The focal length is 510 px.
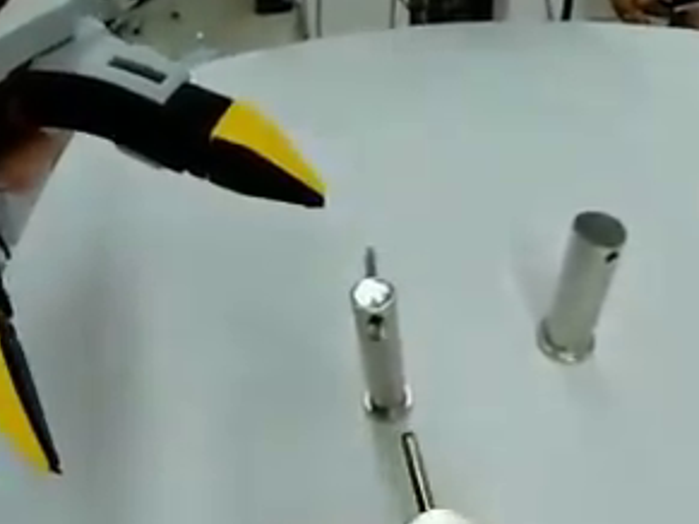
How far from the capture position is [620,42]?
46.0cm

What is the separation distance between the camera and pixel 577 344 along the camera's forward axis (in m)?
0.189

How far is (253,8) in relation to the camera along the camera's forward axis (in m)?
3.183

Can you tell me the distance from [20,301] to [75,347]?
0.072m

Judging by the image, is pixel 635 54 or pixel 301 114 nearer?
pixel 301 114

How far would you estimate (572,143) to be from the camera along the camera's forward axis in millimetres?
314

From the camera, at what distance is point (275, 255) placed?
263 millimetres

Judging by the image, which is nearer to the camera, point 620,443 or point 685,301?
point 620,443

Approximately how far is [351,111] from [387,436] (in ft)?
0.841

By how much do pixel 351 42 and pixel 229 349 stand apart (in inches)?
14.60

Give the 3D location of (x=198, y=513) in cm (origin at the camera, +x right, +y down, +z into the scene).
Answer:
(-5.9, 9.1, 16.8)

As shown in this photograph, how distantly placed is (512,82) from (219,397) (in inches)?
13.01

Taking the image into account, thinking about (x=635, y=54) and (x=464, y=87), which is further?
(x=635, y=54)

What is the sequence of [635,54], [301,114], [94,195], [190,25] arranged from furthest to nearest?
[190,25], [635,54], [301,114], [94,195]

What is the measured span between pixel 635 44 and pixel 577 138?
258mm

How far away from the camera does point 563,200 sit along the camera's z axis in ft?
0.888

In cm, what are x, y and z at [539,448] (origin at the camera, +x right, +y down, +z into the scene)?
(6.9, 6.8, 17.0)

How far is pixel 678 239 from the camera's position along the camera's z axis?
0.239m

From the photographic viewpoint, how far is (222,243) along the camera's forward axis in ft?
0.901

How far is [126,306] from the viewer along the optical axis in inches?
9.86

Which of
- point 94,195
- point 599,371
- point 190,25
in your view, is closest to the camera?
point 599,371

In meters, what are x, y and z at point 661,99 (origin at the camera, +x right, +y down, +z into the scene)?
(0.259, -0.146, 0.360)

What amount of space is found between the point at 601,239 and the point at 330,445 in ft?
0.404
